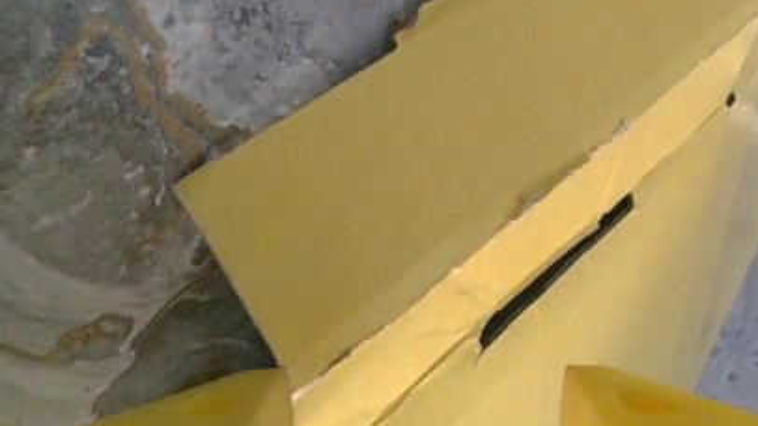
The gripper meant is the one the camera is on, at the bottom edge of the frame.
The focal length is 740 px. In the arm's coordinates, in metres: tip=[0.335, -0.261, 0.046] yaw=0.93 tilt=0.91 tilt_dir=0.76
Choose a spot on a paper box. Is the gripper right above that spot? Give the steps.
Paper box: at (516, 152)
Going straight down, the gripper lands at: (356, 362)
Error right in the picture ≈ 0.036 m
Error up in the picture ≈ 0.015 m
Picture right, in the arm's axes = (cos(yaw), sin(yaw)) = (cos(0.93), sin(0.93)) = (0.598, 0.802)
Picture up, in the arm's axes = (-sin(yaw), cos(yaw)) = (-0.802, 0.598)
Move = error right · picture right + error up · picture up = 0.036 · (0.598, 0.802) + 0.015 · (-0.802, 0.598) = (0.009, 0.038) m
Goal = tip + move = (0.335, -0.261) + (0.009, 0.038) = (0.344, -0.223) m
Length of the move = √(0.009² + 0.038²) = 0.039 m
Lined up (within 0.02 m)? 0.039 ≥ 0.02, so no
